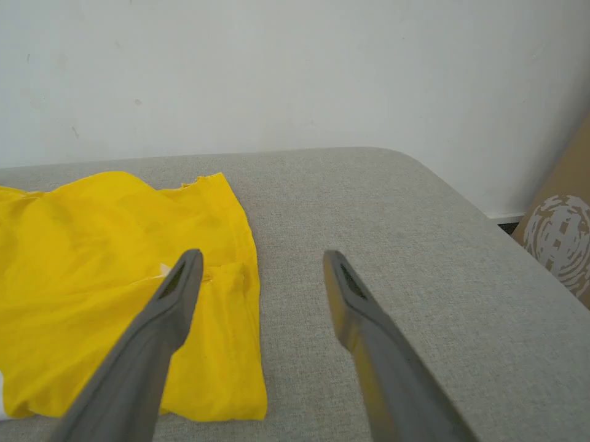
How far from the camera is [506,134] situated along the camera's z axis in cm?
69.6

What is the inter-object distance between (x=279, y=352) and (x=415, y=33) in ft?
1.859

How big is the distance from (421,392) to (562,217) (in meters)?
0.856

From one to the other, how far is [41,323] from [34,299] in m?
0.026

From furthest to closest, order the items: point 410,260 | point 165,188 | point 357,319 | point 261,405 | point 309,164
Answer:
point 309,164 → point 165,188 → point 410,260 → point 261,405 → point 357,319

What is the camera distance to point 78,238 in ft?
0.798

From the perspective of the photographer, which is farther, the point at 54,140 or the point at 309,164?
the point at 54,140

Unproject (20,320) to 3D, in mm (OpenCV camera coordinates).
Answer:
(-182, 66, 179)

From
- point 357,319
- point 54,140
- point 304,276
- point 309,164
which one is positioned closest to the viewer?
point 357,319

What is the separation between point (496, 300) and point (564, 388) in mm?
68

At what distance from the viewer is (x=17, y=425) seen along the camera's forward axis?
0.486 ft

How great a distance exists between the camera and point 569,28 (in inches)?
22.74

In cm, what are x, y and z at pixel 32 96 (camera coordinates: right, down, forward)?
(-43.9, -20.9, 45.3)

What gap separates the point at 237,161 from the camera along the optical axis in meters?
0.410

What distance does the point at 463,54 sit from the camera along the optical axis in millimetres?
567

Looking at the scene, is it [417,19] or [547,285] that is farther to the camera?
[417,19]

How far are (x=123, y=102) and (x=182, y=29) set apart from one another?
0.160 m

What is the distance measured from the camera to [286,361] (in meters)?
0.192

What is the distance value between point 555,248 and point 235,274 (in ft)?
2.638

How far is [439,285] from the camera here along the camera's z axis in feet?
0.835

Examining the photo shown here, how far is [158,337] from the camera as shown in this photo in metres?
0.071

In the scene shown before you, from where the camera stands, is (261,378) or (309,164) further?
(309,164)

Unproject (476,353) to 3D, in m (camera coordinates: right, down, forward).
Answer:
(0.121, 0.089, 0.213)
